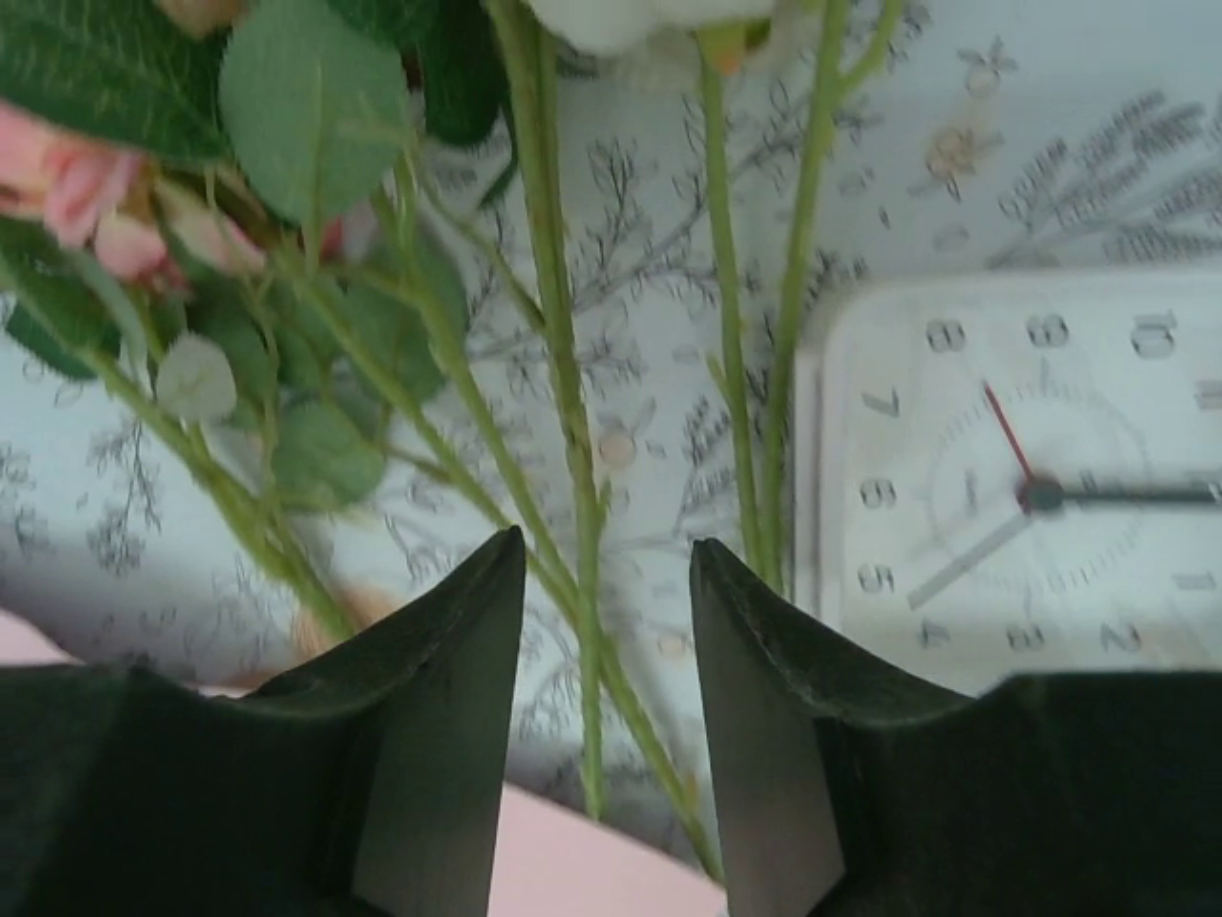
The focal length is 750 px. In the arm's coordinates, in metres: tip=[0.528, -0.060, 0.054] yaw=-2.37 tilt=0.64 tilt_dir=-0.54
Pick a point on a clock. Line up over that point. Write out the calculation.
Clock: at (1007, 434)
Where the gripper would land: (637, 494)
Gap right in the image ≈ 0.075 m
Gap up in the image ≈ 0.025 m
Image right, in the arm's axes = (cos(yaw), sin(yaw)) = (cos(-2.37), sin(-2.37)) = (-0.717, -0.697)
Image up, in the arm's axes = (-sin(yaw), cos(yaw)) = (0.697, -0.717)
Move = gap right × image right + gap up × image up = 0.075 × (-0.717, -0.697) + 0.025 × (0.697, -0.717) = (-0.036, -0.070) m
Target = tip + move = (0.528, -0.060) + (-0.036, -0.070) = (0.492, -0.130) m
Length of the move = √((-0.036)² + (-0.070)²) = 0.079 m
Lined up already (within 0.02 m)? 0.079 ≥ 0.02, so no
